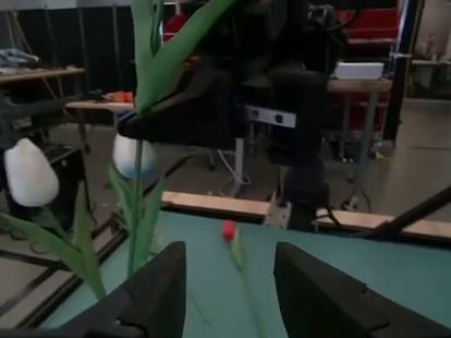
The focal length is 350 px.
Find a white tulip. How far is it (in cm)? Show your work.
Location: (32, 178)
Opposite edges: (14, 146), (44, 206)
Size in the image = √((44 - 14)² + (206 - 146)²) = 67 px
Real size ≈ 4.8 cm
Depth = focal length × real size / size in the image = 350 × 4.8 / 67 = 25.1 cm
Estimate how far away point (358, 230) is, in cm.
76.5
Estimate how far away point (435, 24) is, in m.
4.674
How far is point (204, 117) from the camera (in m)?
0.252
